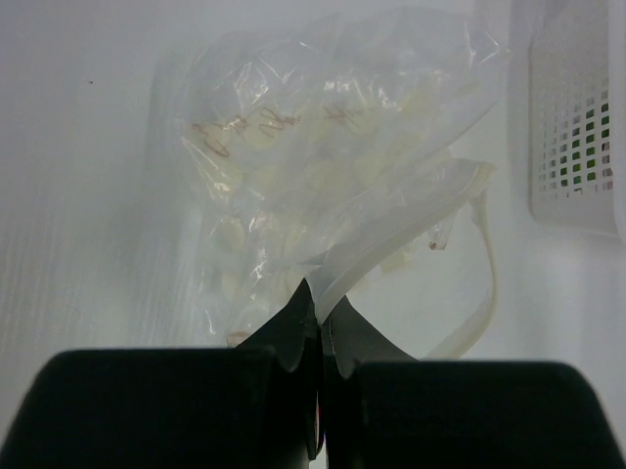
How do the point at (x=360, y=126) and the point at (x=94, y=281) compare, which is closer to the camera?
=> The point at (x=94, y=281) is closest.
What depth does the camera see the point at (x=201, y=199) at?
=> The camera is 257 mm from the point at (x=201, y=199).
Tell me the distance from the camera to the point at (x=592, y=61).
=> Around 302 mm.
